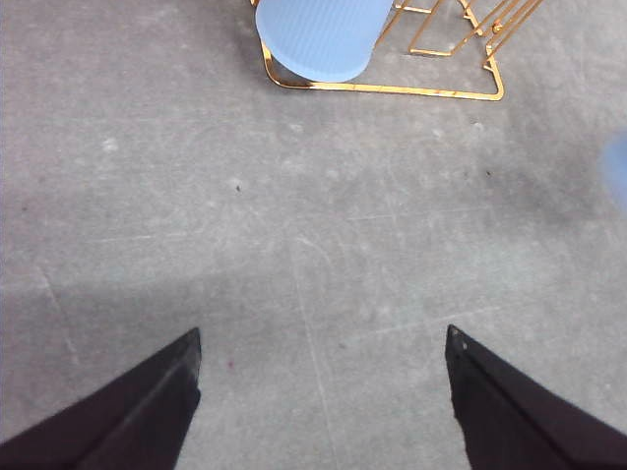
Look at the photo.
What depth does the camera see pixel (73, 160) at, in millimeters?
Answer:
269 millimeters
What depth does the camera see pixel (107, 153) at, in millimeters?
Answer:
277 millimeters
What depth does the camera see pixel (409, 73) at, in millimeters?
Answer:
396 millimeters
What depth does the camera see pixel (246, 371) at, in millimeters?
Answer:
257 millimeters
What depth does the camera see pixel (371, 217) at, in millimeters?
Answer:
325 millimeters
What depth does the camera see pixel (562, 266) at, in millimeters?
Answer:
369 millimeters
